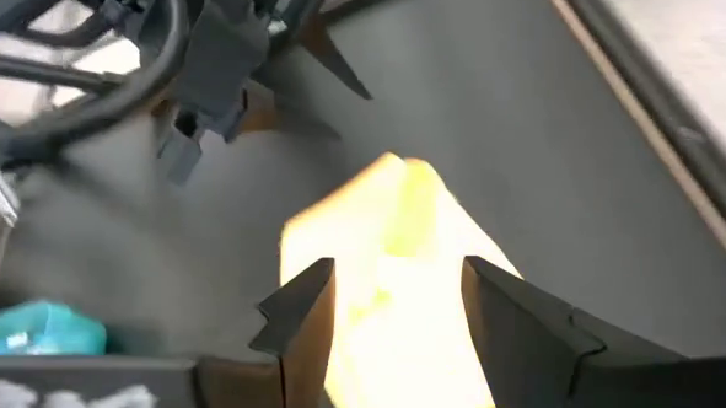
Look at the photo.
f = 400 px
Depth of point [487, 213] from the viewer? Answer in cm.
32.1 cm

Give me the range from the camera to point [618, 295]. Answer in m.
0.267 m

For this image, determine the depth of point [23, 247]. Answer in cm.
50.7 cm

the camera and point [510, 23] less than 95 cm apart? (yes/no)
Yes

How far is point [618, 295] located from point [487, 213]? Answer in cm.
10.5 cm

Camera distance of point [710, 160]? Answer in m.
0.271 m

